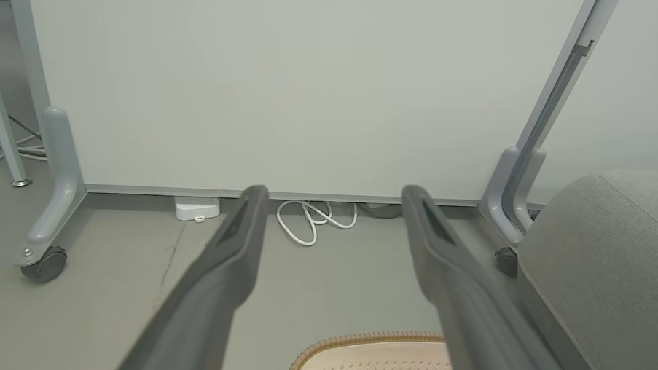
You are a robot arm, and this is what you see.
Distance of the spot at pixel (306, 279) from camera < 50 inches? Answer: Yep
So how far away from us is the spot at pixel (571, 194) in this picture in inches? Number only. Answer: 23.0
how far the spot at pixel (383, 308) from the spot at pixel (306, 279)
Give it in inches. Number only. Answer: 6.3
Camera distance of the spot at pixel (383, 308) in inches? Number only. Answer: 27.2
